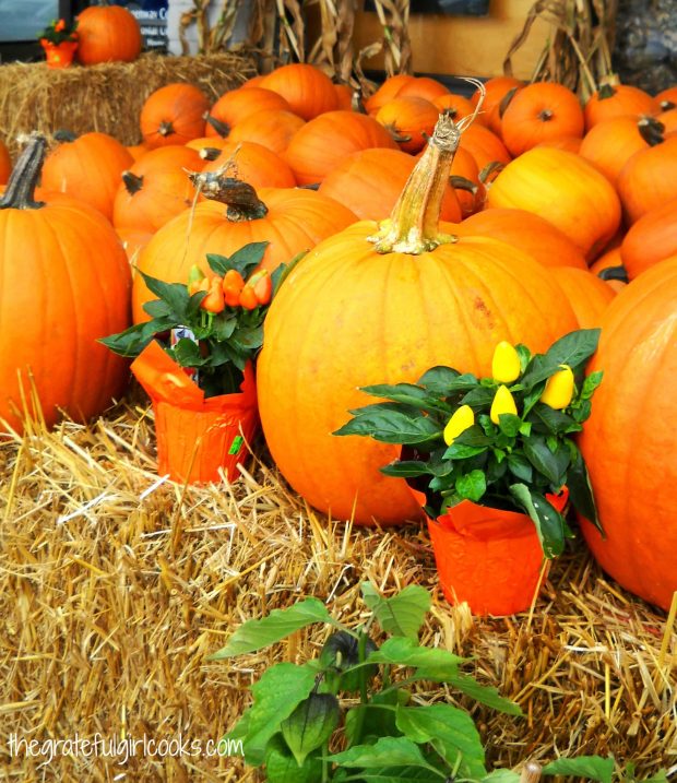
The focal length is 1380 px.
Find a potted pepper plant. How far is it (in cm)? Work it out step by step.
Pixel: (494, 464)
Edges: (483, 613), (500, 342)
Span in the image = √((500 − 483)² + (613 − 342)²) = 272 px
Real span ≈ 22.6 cm
Distance from the camera = focal length × real span / span in the image = 1380 × 22.6 / 272 = 114.7 cm
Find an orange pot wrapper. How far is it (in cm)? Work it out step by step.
Pixel: (197, 420)
Edges: (141, 352), (238, 475)
Span in the image = √((238 − 141)² + (475 − 352)²) = 157 px
Real span ≈ 15.7 cm
Distance from the camera = focal length × real span / span in the image = 1380 × 15.7 / 157 = 138.0 cm
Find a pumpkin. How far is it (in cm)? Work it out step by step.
Pixel: (388, 335)
Edges: (286, 476), (456, 129)
Span in the image = √((456 − 286)² + (476 − 129)²) = 386 px
Real span ≈ 36.0 cm
Distance from the camera = focal length × real span / span in the image = 1380 × 36.0 / 386 = 128.7 cm
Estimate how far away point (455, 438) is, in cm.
111.7
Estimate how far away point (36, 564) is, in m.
1.401
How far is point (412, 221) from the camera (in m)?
1.298
